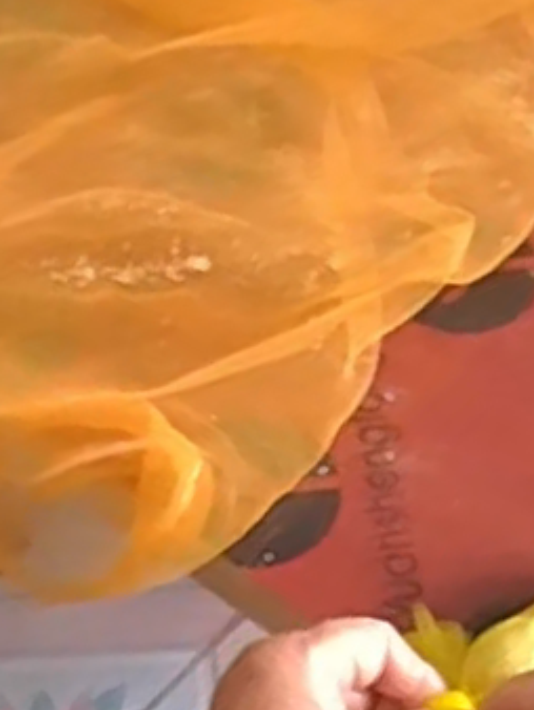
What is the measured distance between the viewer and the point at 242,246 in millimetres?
588

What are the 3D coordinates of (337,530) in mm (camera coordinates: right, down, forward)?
(28, 69, 500)

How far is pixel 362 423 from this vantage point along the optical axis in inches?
20.98

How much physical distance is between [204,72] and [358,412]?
210 mm

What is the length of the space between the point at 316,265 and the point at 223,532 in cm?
14.6

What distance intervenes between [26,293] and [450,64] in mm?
236

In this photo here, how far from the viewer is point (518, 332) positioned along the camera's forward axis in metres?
0.558

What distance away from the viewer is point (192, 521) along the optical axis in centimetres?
49.2

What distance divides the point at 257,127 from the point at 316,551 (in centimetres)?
23.0

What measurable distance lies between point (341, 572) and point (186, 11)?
31.9cm

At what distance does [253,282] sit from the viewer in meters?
0.577

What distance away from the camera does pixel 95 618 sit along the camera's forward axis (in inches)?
39.07

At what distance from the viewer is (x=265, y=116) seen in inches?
24.97

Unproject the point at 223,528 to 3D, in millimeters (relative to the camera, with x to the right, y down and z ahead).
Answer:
(-17, 67, 493)

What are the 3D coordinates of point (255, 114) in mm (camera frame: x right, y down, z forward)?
(-6, -114, 635)

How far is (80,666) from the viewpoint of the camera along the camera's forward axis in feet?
3.203

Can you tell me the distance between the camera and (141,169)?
60.9cm

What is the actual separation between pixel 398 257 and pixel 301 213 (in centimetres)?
7.4
